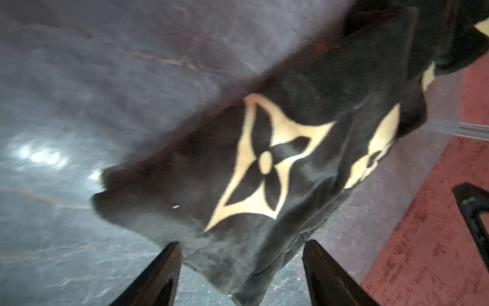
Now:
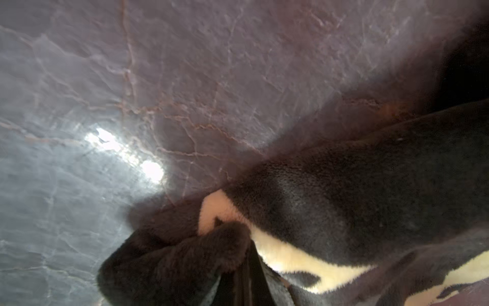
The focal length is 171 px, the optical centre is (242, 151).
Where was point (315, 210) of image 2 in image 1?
[293, 95]
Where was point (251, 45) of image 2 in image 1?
[249, 0]
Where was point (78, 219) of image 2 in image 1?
[148, 119]
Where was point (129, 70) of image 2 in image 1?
[185, 9]
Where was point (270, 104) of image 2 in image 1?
[260, 38]
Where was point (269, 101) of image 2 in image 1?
[260, 37]
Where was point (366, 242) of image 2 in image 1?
[319, 109]
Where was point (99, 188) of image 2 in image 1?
[163, 93]
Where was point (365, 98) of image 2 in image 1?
[308, 39]
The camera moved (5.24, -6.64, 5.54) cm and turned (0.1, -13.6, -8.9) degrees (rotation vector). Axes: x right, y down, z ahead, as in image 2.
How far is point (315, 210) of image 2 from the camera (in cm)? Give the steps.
Same point in image 1: (293, 95)
Lens distortion: small
With the camera's turn undone = (293, 95) rotated by (-0.1, 13.6, 8.9) degrees = (351, 102)
Shift in y = 102 − 210 = -108 px
Pixels from centre = 102 − 151 = -49 px
Depth = (focal length × move down − pixels from centre × move ahead) ÷ shift = (171 × (-6.64) − (-49) × 5.54) ÷ (-108) = (-1135.44 − (-271.46)) ÷ (-108) = -863.98 ÷ (-108) = 8.0 cm
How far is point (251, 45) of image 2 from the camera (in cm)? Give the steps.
Same point in image 1: (249, 0)
Lens distortion: small, but non-square pixels can throw off triangulation
Estimated depth ≈ 8.0 cm
